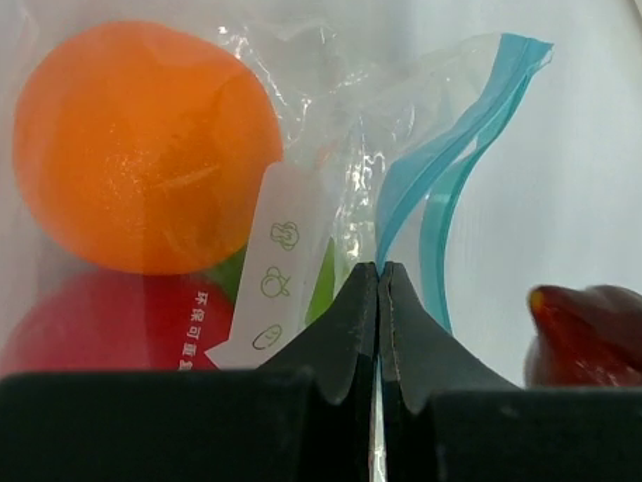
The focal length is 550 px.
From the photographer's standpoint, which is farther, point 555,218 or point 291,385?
point 555,218

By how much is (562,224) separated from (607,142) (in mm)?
63

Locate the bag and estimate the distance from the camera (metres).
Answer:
(342, 108), 0.239 metres

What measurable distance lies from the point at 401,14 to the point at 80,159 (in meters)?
0.157

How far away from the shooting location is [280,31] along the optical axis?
0.721 feet

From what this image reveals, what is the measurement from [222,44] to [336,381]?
0.171m

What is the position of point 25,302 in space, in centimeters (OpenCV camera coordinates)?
(-10.2, 2.1, 20.2)

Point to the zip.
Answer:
(460, 138)

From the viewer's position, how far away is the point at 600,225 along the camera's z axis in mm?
349

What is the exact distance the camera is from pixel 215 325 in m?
0.181

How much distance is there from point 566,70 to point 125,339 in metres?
0.270

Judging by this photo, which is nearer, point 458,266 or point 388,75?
point 388,75

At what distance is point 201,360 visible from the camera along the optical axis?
178 millimetres

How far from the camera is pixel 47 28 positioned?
0.184 meters

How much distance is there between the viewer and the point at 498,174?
0.294 meters

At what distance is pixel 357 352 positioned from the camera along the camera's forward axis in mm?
87

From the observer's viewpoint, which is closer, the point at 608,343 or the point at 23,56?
the point at 608,343

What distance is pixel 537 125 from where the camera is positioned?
300 millimetres

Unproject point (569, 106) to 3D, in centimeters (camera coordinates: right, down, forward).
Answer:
(14.8, -8.0, 30.9)
